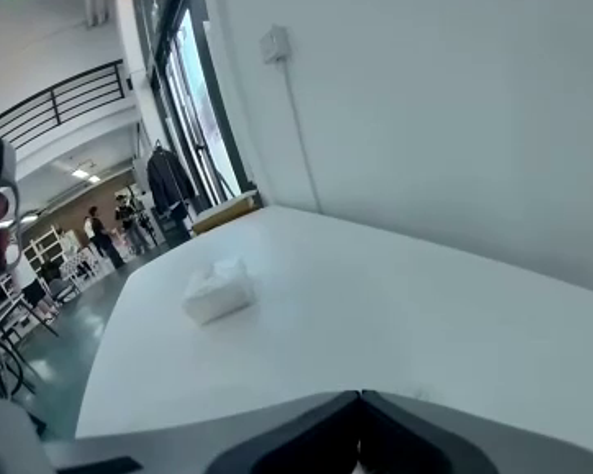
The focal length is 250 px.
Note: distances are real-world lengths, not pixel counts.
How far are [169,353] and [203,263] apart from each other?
0.329 meters

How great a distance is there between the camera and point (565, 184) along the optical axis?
21.8 centimetres

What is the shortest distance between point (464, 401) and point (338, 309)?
18.2cm

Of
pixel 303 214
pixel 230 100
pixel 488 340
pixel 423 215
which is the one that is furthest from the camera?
pixel 230 100

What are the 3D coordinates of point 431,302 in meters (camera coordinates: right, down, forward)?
(0.151, 0.073, 0.244)

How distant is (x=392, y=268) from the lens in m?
0.336

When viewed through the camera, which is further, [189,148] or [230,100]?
[189,148]

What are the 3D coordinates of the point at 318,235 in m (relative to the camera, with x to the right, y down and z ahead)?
(0.048, -0.004, 0.549)

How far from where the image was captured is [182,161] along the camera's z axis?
340.5cm

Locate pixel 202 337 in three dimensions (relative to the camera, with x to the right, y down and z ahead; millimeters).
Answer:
(-142, 139, 346)

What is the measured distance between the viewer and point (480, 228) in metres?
0.363

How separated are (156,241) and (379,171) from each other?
4.626m

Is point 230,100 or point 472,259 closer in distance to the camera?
point 472,259

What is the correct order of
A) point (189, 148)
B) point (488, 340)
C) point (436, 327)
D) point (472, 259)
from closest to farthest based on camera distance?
point (488, 340) < point (436, 327) < point (472, 259) < point (189, 148)

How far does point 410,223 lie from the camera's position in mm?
502

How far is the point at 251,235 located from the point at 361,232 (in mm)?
343

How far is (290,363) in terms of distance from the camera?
0.793 ft

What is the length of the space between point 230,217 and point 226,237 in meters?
0.244

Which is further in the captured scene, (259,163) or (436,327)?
(259,163)

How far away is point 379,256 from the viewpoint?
378 mm

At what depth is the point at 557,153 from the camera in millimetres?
217

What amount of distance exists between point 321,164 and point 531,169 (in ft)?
1.663

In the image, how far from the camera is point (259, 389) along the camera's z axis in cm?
22.4
